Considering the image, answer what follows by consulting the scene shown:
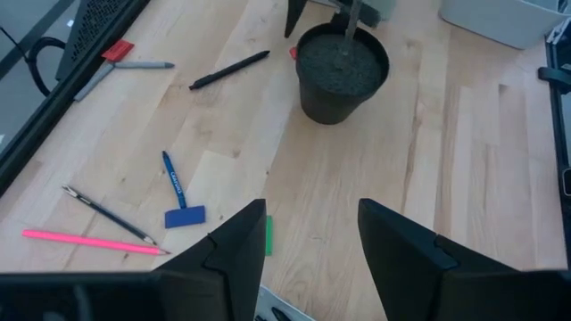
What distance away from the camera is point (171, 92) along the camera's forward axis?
43.6 centimetres

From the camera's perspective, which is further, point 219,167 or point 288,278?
point 219,167

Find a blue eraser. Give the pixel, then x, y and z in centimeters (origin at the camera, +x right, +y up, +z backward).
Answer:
[184, 217], at (-12.9, -6.7, -36.0)

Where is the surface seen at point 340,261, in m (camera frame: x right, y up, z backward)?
(0.066, -0.123, -0.361)

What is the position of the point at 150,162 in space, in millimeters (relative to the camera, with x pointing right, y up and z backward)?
(-186, 1, -389)

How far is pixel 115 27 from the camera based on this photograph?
1.496 ft

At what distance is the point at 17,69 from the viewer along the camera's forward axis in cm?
142.2

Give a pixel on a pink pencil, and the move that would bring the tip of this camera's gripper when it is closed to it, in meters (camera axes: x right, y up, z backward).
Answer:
[89, 241], offset (-0.246, -0.074, -0.231)

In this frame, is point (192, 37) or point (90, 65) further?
point (192, 37)

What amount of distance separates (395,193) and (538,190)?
8.91 inches

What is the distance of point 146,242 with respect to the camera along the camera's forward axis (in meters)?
0.348

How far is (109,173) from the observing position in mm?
378

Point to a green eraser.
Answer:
(268, 236)

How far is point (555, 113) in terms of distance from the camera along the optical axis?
49.3 cm

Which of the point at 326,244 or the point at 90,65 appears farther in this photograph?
the point at 90,65

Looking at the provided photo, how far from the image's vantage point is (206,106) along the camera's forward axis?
432mm

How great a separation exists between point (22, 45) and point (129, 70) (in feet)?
5.312

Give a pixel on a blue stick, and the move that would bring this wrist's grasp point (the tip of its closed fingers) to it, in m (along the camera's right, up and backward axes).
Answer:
(171, 175), offset (-0.163, 0.004, -0.269)

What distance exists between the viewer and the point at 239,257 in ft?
0.223

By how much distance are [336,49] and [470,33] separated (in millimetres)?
350

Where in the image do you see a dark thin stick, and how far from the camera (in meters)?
[107,214], 0.353 meters

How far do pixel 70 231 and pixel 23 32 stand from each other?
1.828m
